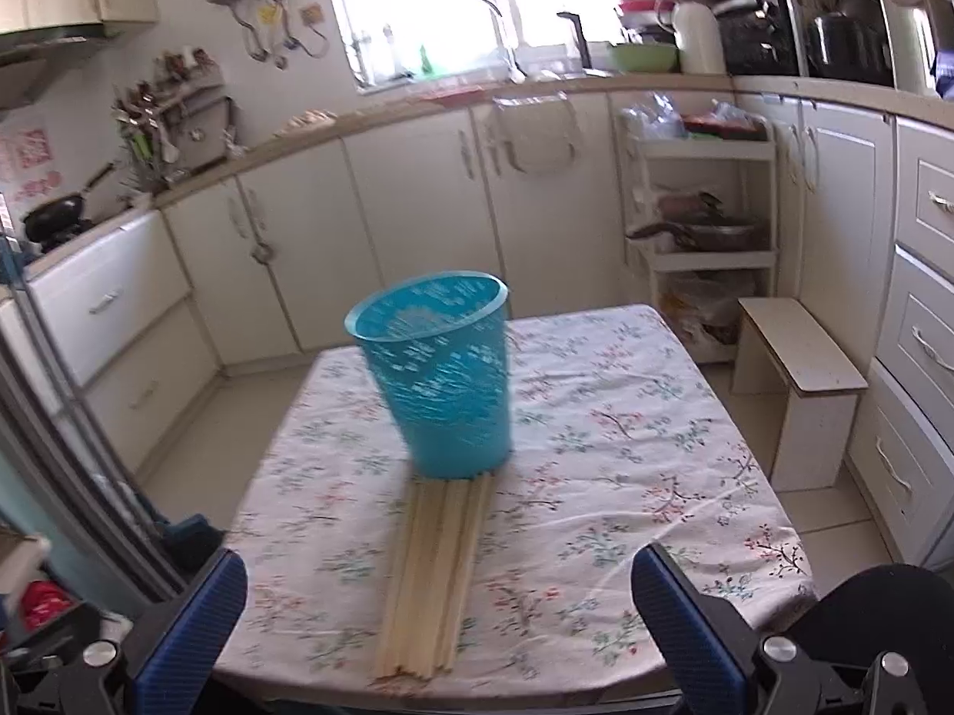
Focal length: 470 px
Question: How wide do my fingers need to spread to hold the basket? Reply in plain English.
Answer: The width of the basket is 10.7 centimetres.

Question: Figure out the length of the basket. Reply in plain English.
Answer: The longest side of the basket is approximately 19.1 centimetres.

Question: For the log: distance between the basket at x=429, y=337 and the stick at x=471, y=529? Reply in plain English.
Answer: The distance separating the basket at x=429, y=337 and the stick at x=471, y=529 is roughly 15.9 centimetres.

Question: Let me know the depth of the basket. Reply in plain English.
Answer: Seen from the camera, the basket lies at a depth of 33.8 centimetres.

